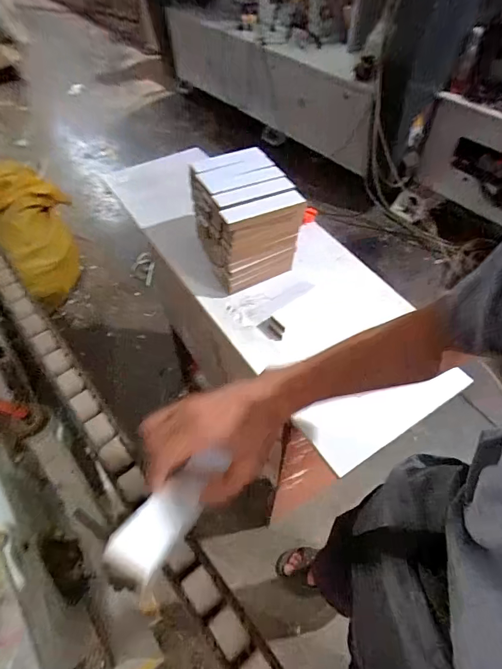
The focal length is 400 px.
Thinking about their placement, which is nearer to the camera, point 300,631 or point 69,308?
point 300,631

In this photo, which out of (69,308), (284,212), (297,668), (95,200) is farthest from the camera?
(95,200)

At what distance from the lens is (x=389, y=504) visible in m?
0.446

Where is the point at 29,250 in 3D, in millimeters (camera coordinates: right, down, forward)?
(-981, -370, 1770)

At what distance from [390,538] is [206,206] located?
0.586 meters

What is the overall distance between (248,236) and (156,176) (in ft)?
1.632

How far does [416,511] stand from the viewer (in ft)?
1.302

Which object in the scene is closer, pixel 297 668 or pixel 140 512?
pixel 140 512

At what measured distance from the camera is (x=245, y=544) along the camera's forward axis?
1.165m

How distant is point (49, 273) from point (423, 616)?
193.0cm

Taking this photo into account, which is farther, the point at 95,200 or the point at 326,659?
the point at 95,200

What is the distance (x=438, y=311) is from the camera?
416 millimetres

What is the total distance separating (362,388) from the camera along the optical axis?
42.9 centimetres

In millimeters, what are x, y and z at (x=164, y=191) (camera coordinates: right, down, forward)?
(-238, -391, 1100)

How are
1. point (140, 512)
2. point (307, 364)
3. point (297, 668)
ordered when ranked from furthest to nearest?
1. point (297, 668)
2. point (307, 364)
3. point (140, 512)

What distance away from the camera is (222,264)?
74.7cm

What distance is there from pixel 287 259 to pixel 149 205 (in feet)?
1.774

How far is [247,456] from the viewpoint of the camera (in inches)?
14.47

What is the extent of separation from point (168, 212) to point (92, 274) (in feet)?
3.218

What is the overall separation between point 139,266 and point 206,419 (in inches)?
68.13

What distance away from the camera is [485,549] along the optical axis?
0.264 m

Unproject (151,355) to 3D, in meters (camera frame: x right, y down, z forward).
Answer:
(-0.436, 0.092, 1.759)

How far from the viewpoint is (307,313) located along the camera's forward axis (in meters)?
0.749
